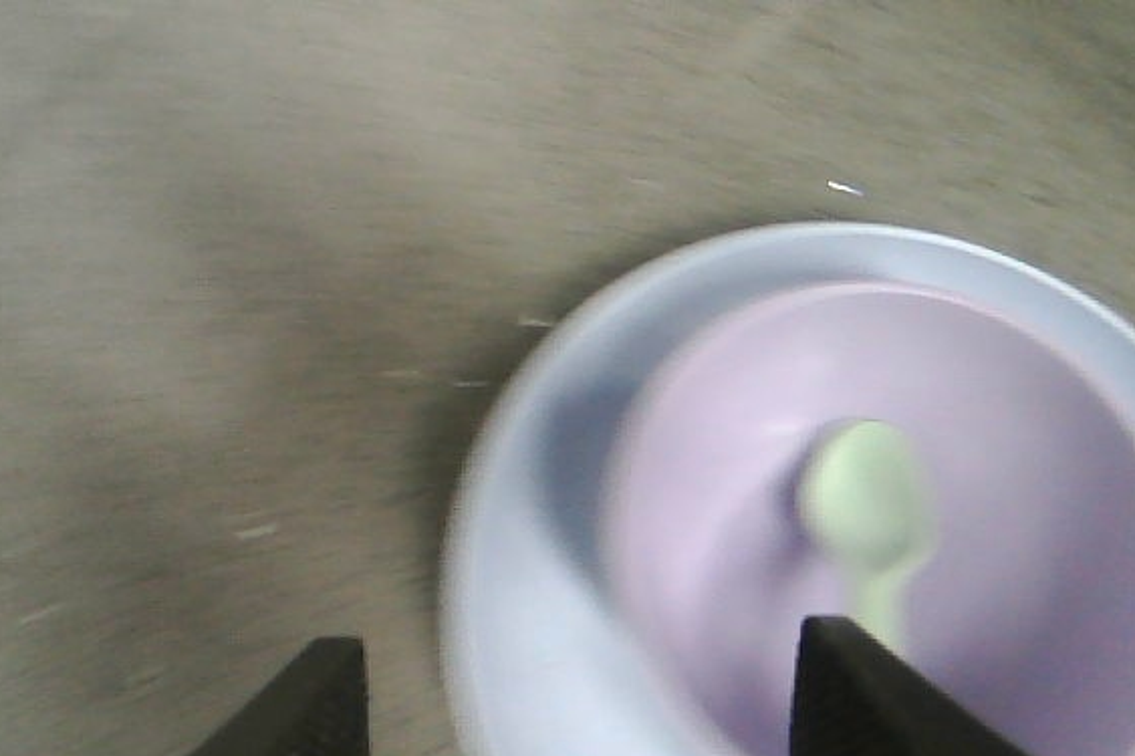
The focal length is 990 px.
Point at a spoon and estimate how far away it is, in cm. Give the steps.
Location: (861, 494)
Endpoints: (831, 559), (931, 507)
Size in the image = sqrt((931 - 831)^2 + (559 - 507)^2) = 113 px
Real size ≈ 3.3 cm
Depth = focal length * real size / size in the image = 990 * 3.3 / 113 = 28.9 cm
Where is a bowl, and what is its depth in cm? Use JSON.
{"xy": [1045, 613], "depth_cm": 27.0}
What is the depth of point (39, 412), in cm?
31.3
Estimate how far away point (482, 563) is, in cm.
26.7
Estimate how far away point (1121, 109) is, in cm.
33.2
